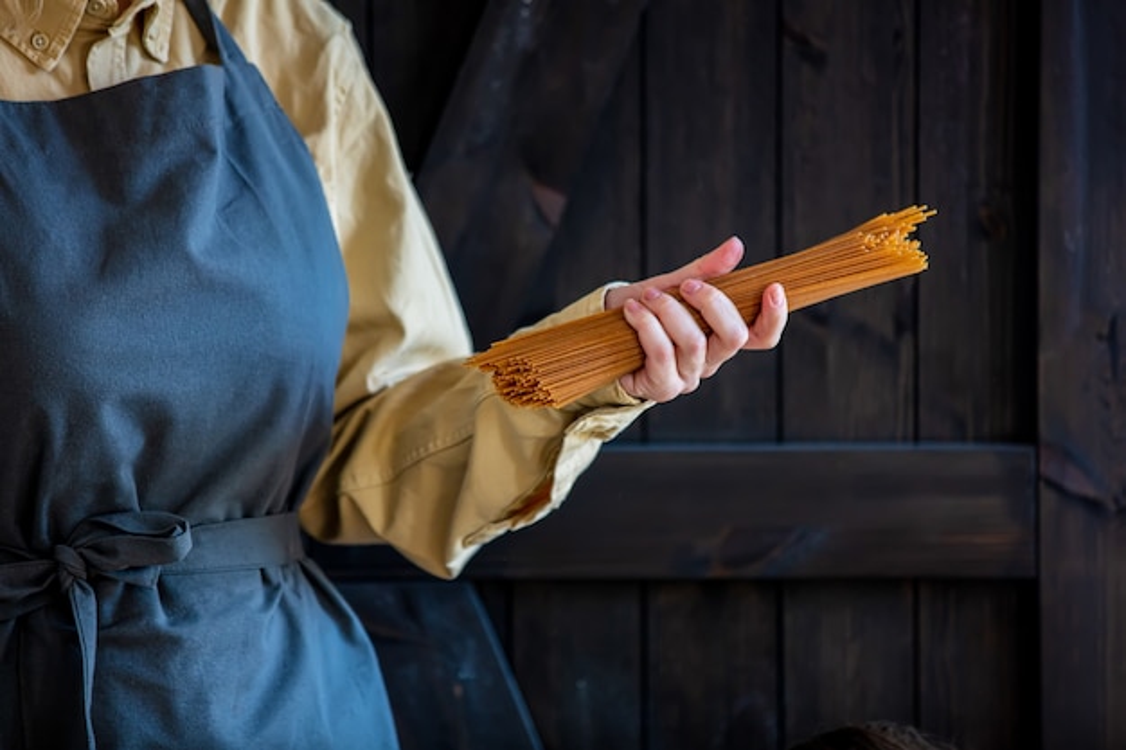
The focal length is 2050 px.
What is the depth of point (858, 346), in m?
1.54
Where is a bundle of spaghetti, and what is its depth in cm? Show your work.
Location: (621, 349)
Opposite edges: (495, 382), (934, 213)
Apparent size = sqrt((934 - 495)**2 + (382 - 213)**2) = 470 px
Actual size ~ 24.4 cm
Distance from the camera = focal length * actual size / apparent size = 2050 * 24.4 / 470 = 106.4 cm
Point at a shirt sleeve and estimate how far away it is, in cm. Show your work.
Location: (416, 369)
Opposite edges: (330, 45), (475, 547)
Apparent size = sqrt((475 - 330)**2 + (547 - 45)**2) = 523 px
Actual size ~ 32.4 cm
Distance from the camera = focal length * actual size / apparent size = 2050 * 32.4 / 523 = 127.0 cm
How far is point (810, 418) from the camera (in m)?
1.54
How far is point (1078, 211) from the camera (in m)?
1.49
